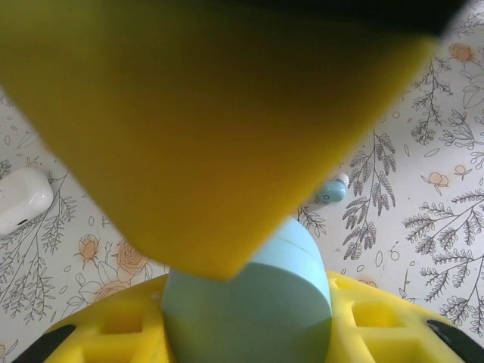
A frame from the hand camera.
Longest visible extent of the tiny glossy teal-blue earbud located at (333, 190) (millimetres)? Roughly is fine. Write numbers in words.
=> twenty-six millimetres
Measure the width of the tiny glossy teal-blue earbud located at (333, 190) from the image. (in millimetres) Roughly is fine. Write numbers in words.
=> seventeen millimetres
